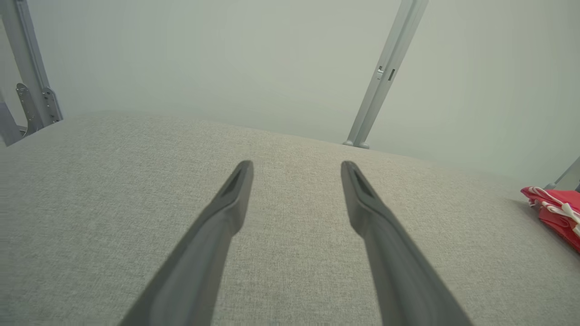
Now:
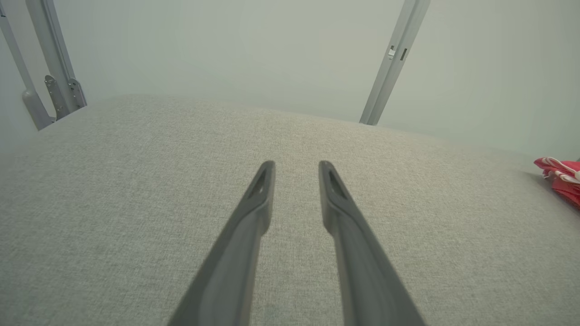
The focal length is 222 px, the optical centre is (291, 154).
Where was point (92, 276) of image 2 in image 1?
out of view
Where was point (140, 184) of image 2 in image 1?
[97, 227]
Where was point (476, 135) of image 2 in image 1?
[460, 154]
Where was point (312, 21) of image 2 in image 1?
[301, 39]
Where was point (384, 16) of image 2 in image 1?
[372, 37]
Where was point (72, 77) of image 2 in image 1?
[46, 85]
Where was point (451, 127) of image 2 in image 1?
[437, 147]
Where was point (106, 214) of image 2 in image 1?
[54, 266]
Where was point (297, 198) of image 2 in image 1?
[277, 241]
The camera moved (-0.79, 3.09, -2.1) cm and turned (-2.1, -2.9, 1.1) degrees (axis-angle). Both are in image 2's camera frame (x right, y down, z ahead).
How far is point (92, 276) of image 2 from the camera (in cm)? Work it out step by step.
In image 1: out of view, so can't triangulate
Depth by eye: about 15.3 cm
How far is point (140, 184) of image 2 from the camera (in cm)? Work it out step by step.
In image 1: (97, 227)
Lens distortion: too large to triangulate
Depth by eye: about 22.4 cm
